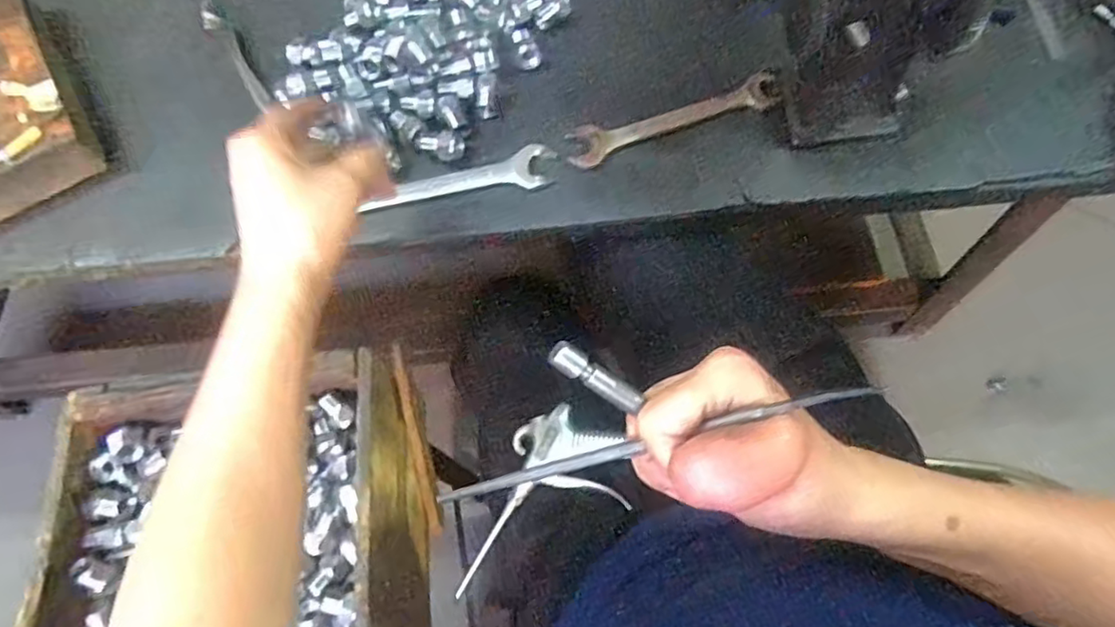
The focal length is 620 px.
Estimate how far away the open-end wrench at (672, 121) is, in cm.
48.2
